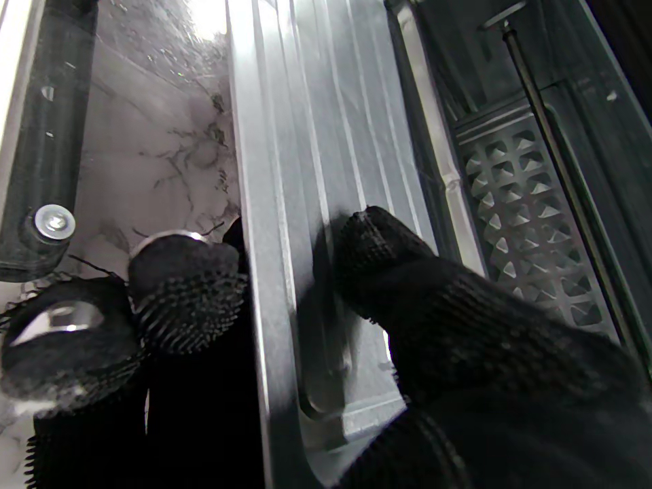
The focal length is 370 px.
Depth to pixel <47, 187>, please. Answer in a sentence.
The photo places pixel <47, 187> at a depth of 10.2 cm.
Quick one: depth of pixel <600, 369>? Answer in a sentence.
Pixel <600, 369> lies at roughly 5.6 cm from the camera.
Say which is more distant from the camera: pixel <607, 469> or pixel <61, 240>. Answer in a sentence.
Comparing how far pixel <607, 469> and pixel <61, 240> are from the camera, the farther is pixel <61, 240>.
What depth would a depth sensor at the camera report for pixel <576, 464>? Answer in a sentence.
The distance between the camera and pixel <576, 464> comes out to 5.1 cm.
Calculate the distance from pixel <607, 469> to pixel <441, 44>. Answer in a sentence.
The estimated distance from pixel <441, 44> to pixel <607, 469> is 26.9 cm.
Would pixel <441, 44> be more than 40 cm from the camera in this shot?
No.
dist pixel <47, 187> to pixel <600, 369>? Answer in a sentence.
Measured in 3D, the distance from pixel <47, 187> to pixel <600, 369> is 13.4 cm.
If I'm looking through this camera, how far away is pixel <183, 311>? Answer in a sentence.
Pixel <183, 311> lies at roughly 6.8 cm from the camera.
